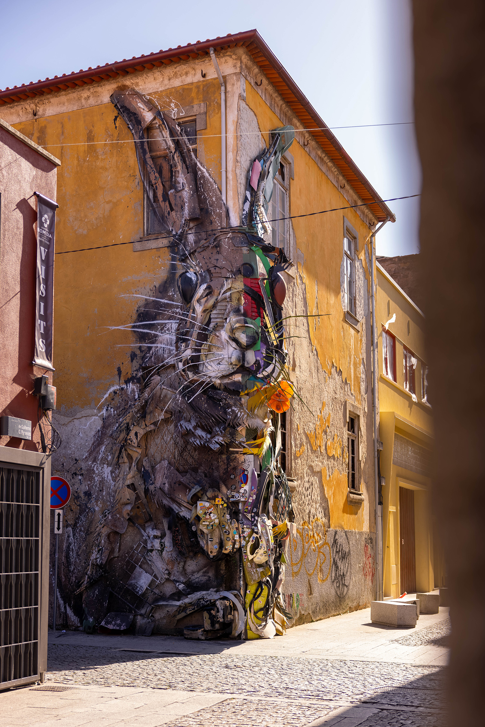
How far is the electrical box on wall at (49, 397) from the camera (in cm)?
840.6
